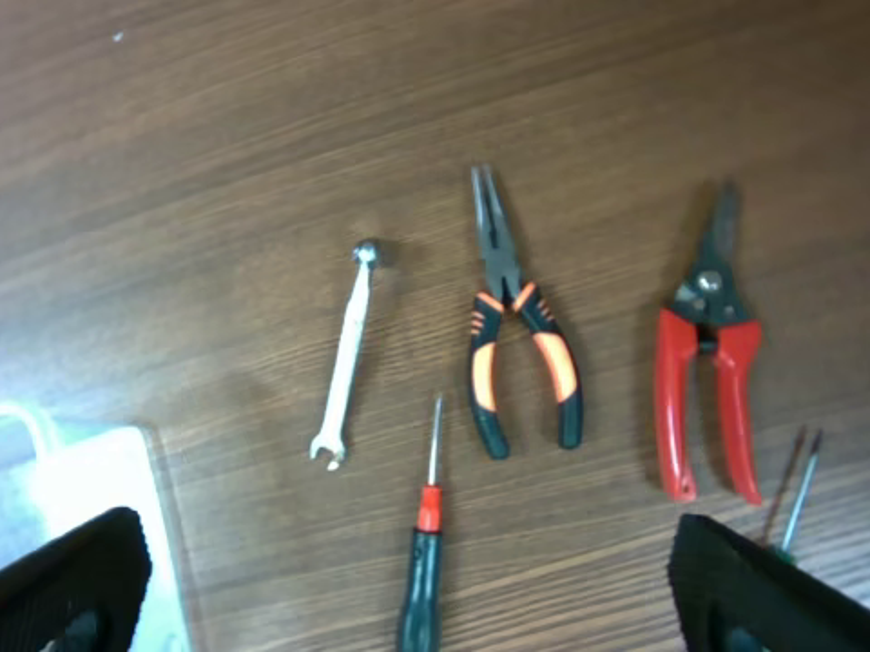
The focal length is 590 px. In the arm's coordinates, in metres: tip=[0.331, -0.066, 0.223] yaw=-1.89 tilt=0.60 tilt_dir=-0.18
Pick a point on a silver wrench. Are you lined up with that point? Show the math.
Silver wrench: at (327, 441)
Spot straight below the gripper: (448, 455)
Error right in the picture ≈ -0.068 m
Error up in the picture ≈ 0.007 m
Picture right, in the arm's axes = (cos(yaw), sin(yaw)) = (cos(-1.89), sin(-1.89)) = (-0.314, -0.949)
Picture up, in the arm's axes = (-sin(yaw), cos(yaw)) = (0.949, -0.314)
Move = error right · picture right + error up · picture up = -0.068 · (-0.314, -0.949) + 0.007 · (0.949, -0.314) = (0.028, 0.062) m
Target = tip + move = (0.331, -0.066) + (0.028, 0.062) = (0.359, -0.004) m
Length of the move = √(0.028² + 0.062²) = 0.068 m
Lined up (within 0.02 m)? 0.068 ≥ 0.02, so no
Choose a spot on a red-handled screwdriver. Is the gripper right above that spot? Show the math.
Red-handled screwdriver: at (419, 627)
Spot straight below the gripper: (448, 455)
Error right in the picture ≈ -0.014 m
Error up in the picture ≈ -0.087 m
Picture right, in the arm's axes = (cos(yaw), sin(yaw)) = (cos(-1.89), sin(-1.89)) = (-0.314, -0.949)
Picture up, in the arm's axes = (-sin(yaw), cos(yaw)) = (0.949, -0.314)
Move = error right · picture right + error up · picture up = -0.014 · (-0.314, -0.949) + (-0.087) · (0.949, -0.314) = (-0.078, 0.041) m
Target = tip + move = (0.331, -0.066) + (-0.078, 0.041) = (0.253, -0.025) m
Length of the move = √((-0.078)² + 0.041²) = 0.088 m
Lined up (within 0.02 m)? 0.088 ≥ 0.02, so no
